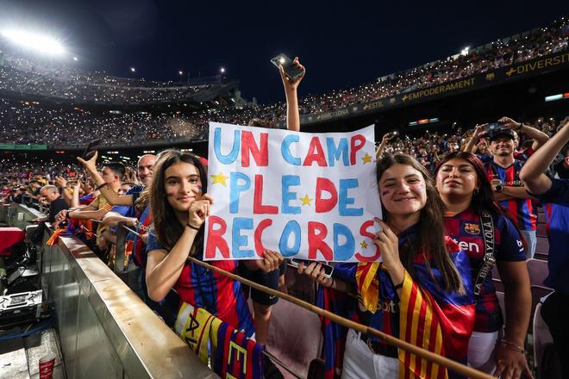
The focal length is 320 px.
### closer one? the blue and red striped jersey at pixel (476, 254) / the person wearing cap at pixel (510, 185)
The blue and red striped jersey

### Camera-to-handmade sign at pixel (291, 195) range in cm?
~110.3 cm

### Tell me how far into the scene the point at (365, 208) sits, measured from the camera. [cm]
~106.9 cm

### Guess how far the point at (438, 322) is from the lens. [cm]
~90.7 cm

